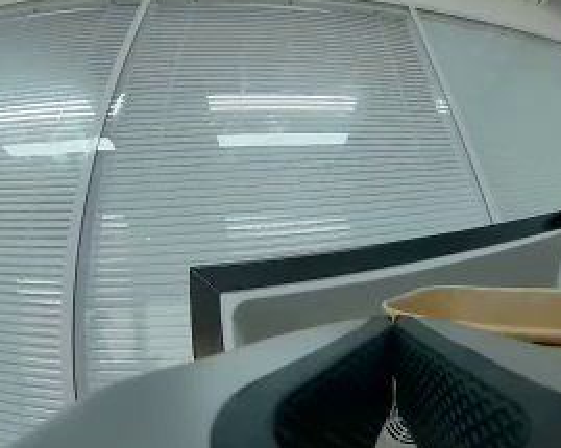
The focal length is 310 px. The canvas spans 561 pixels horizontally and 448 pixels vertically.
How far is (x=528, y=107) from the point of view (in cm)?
93.4

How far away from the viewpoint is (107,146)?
2.867 feet

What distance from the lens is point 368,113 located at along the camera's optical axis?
91.0 centimetres

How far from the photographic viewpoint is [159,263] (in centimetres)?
78.7

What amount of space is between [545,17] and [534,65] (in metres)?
0.58

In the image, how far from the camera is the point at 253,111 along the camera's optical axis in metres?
0.91

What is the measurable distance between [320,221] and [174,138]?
18.25 inches

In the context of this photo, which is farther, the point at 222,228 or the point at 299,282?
the point at 222,228

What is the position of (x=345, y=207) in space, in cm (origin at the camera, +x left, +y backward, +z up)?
(-16.7, -82.2, 4.1)

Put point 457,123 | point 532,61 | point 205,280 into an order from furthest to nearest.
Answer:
point 532,61 → point 457,123 → point 205,280

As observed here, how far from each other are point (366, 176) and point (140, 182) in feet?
1.97

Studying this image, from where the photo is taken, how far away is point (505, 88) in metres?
0.96

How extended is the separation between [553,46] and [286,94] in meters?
1.52

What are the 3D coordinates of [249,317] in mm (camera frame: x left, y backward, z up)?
(26, -256, -73)

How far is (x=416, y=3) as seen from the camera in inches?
42.40

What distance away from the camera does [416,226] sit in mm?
799

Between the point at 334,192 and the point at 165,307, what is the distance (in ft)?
1.62

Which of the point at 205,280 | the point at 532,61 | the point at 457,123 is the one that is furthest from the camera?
the point at 532,61

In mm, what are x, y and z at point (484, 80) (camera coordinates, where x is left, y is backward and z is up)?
(-784, -968, 561)

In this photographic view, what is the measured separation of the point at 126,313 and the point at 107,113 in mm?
557

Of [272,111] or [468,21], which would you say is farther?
[468,21]

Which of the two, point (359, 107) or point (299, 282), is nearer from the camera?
point (299, 282)

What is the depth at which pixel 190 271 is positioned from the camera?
25.5cm
